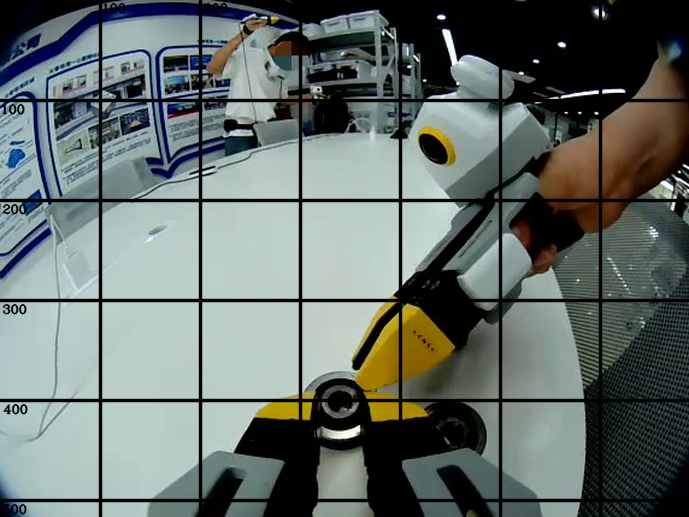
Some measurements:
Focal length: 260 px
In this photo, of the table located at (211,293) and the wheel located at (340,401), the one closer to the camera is the wheel.
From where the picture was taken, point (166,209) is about 47.9 centimetres away.
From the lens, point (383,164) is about 66.6 centimetres away.
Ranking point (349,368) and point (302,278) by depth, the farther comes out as point (302,278).
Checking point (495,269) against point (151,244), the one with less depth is point (495,269).
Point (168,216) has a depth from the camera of 43.2 centimetres.
